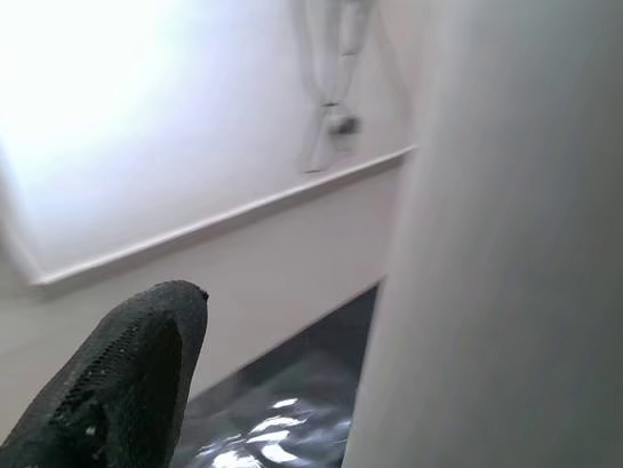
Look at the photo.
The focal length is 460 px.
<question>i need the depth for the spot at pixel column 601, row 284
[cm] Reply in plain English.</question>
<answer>Measured from the camera, the spot at pixel column 601, row 284 is 5 centimeters away.</answer>
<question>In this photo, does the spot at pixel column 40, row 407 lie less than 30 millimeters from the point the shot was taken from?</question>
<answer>no</answer>
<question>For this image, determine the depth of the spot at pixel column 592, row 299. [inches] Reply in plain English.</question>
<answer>The range from the camera to the spot at pixel column 592, row 299 is 2 inches.</answer>
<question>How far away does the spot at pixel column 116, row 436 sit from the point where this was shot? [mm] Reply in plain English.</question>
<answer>The spot at pixel column 116, row 436 appears at a camera distance of 63 millimeters.</answer>
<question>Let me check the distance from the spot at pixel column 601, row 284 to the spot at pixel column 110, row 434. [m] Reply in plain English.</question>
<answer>Measured point to point, the spot at pixel column 601, row 284 and the spot at pixel column 110, row 434 are 0.06 meters apart.</answer>
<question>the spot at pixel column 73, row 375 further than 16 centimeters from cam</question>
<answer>no</answer>
